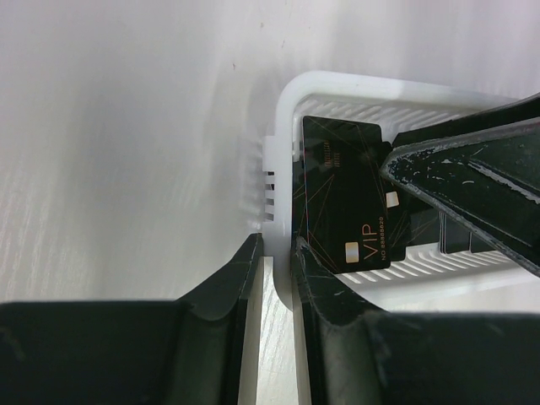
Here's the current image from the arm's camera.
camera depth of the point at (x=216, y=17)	0.161m
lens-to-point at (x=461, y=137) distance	0.137m
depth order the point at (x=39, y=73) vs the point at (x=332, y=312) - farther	the point at (x=39, y=73)
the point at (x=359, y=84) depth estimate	0.148m
